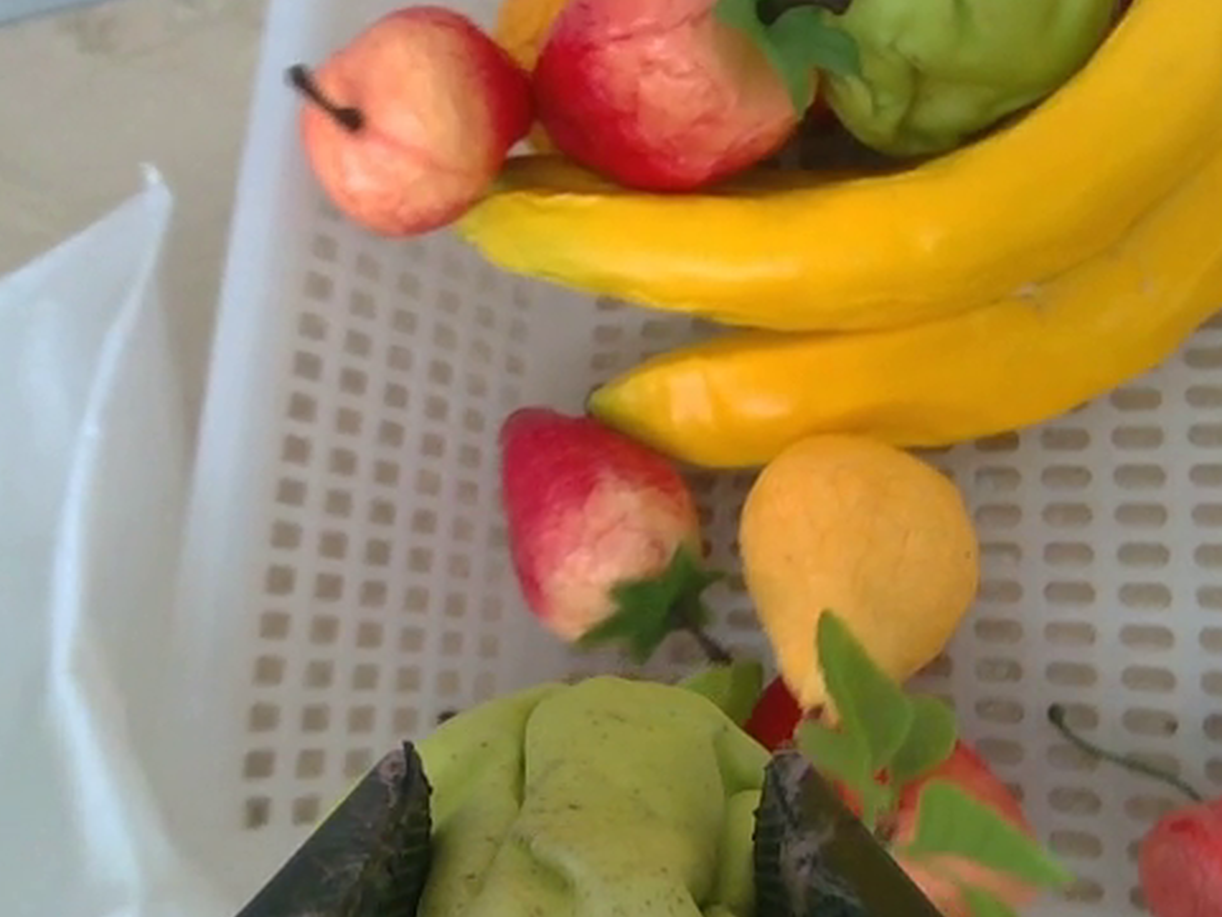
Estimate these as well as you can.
<question>Which side of the image should the basket at (1190, 537) move toward to become horizontally centred?
(a) right (b) left</question>
<answer>b</answer>
<question>If someone slid the basket at (1190, 537) over to the fruit at (417, 113), would it travel up or down in the frame?
(a) up (b) down</question>
<answer>a</answer>
<question>Horizontal direction for moving the fruit at (417, 113) to the basket at (1190, 537)? (left/right)
(a) left (b) right</question>
<answer>b</answer>
